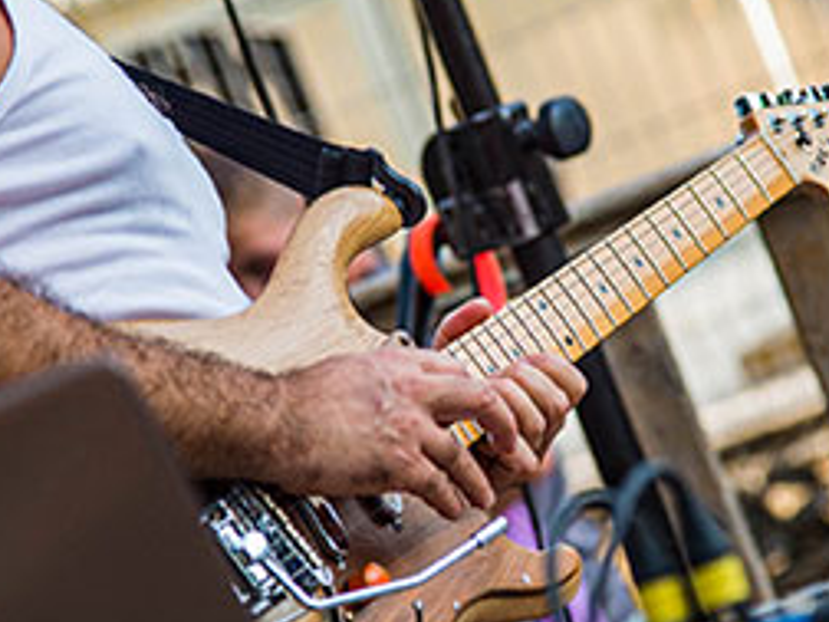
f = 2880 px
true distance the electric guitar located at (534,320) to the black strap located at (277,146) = 0.34 m.
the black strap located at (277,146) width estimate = 0.05 m.
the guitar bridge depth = 2.57 m.
